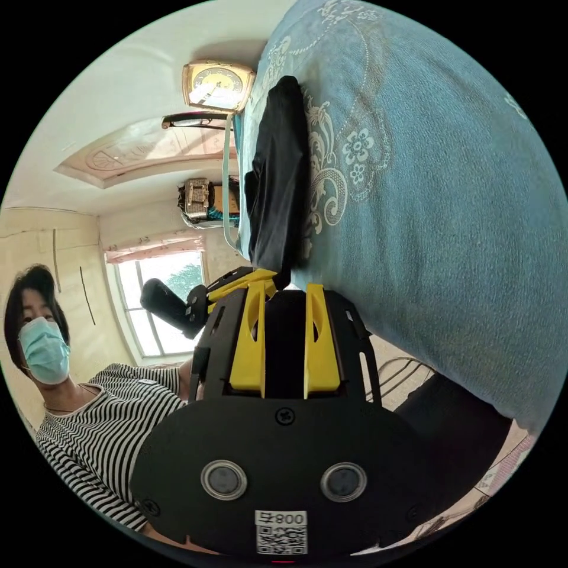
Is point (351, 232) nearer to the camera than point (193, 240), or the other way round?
Point (351, 232).
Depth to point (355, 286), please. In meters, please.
0.167 m.
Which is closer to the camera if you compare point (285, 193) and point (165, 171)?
Point (285, 193).
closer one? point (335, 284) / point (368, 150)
Point (368, 150).
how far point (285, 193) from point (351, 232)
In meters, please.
0.199 m.
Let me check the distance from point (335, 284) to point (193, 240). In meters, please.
3.789 m.
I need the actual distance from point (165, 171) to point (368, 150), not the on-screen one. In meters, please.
2.862 m.
